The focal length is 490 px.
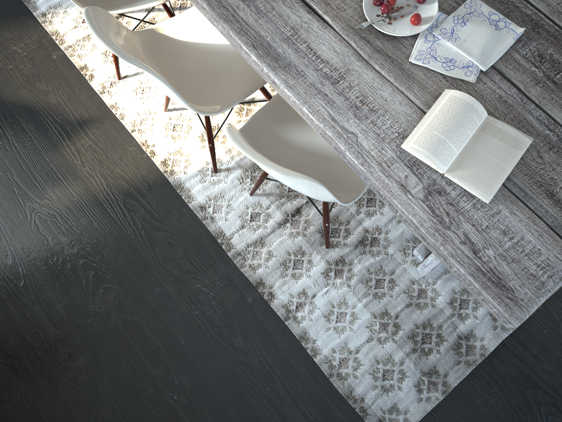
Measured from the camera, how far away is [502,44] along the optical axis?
4.26 ft

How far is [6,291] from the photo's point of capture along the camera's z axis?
6.44 ft

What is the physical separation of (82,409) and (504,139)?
5.55ft

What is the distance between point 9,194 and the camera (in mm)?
2100

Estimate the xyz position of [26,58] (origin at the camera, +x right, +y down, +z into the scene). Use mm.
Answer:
(-1215, -727, 2324)

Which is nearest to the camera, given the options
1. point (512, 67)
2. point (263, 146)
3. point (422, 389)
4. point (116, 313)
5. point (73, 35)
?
point (512, 67)

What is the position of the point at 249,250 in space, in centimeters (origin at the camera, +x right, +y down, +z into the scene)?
(-12, 16, 196)

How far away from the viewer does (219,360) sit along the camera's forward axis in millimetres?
1839

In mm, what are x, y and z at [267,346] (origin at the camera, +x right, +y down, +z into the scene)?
(-51, 515, 1846)

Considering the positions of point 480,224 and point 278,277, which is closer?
point 480,224

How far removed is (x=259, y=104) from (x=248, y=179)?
0.36 m

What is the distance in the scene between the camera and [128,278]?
1.96m

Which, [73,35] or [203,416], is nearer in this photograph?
[203,416]

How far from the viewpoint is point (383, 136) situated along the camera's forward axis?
1.24 metres

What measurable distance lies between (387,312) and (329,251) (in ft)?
1.06

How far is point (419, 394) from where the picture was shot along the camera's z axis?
1757mm

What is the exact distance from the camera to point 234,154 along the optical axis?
2101 mm

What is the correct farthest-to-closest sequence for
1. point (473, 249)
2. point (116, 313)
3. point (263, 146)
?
point (116, 313), point (263, 146), point (473, 249)

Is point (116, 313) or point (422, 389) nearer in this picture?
point (422, 389)

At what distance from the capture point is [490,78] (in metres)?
1.28

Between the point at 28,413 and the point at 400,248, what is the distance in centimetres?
154

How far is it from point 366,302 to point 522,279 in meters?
0.82

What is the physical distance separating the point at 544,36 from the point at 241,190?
3.96 feet
